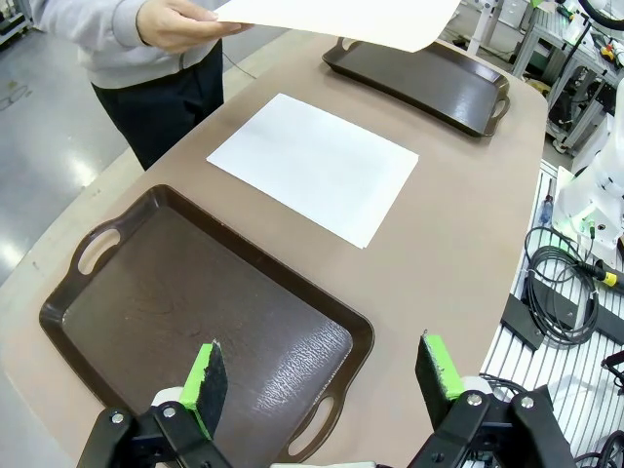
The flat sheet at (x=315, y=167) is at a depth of 0.56 m.
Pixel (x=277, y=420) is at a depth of 0.37 m.
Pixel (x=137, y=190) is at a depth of 0.52 m.
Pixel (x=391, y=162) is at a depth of 0.58 m.
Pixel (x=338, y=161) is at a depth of 0.57 m.
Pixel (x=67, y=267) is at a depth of 0.44 m.
